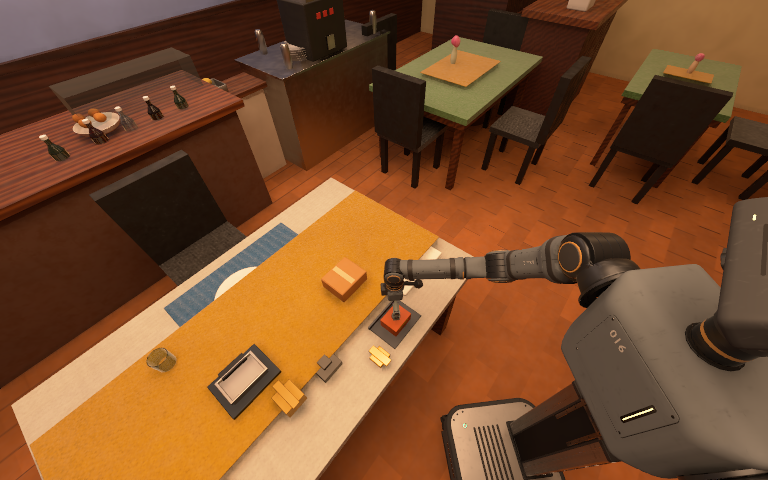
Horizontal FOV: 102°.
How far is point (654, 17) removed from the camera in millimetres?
3730

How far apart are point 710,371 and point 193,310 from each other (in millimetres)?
1551

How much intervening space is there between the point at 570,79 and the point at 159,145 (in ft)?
8.80

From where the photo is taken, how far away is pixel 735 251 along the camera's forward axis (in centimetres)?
35.2

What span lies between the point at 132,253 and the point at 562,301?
2917 millimetres

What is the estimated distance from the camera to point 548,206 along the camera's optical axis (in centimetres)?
274.4

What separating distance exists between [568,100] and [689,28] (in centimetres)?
271.6

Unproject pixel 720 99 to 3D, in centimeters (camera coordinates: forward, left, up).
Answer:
(199.3, -214.3, 89.5)

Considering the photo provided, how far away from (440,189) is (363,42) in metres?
1.52

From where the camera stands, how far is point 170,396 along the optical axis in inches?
43.09

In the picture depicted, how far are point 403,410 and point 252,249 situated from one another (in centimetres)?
119.4

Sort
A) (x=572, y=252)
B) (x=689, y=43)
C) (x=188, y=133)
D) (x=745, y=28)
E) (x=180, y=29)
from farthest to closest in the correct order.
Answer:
1. (x=689, y=43)
2. (x=745, y=28)
3. (x=180, y=29)
4. (x=188, y=133)
5. (x=572, y=252)

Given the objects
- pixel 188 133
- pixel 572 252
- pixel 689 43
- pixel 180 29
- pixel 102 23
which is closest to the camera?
pixel 572 252

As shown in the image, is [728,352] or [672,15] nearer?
[728,352]

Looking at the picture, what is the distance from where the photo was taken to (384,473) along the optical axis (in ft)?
5.13

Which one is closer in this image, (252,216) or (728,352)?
(728,352)

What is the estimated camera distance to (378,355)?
117.7 cm

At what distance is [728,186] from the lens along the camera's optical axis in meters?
2.87

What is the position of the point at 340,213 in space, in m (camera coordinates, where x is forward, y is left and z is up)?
(1.654, 0.230, 0.140)

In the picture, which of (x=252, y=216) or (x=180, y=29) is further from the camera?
(x=180, y=29)

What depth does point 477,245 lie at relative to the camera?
2480 millimetres

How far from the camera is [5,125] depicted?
7.765ft

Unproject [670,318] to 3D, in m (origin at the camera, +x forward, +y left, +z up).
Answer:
(0.465, -0.426, -0.117)
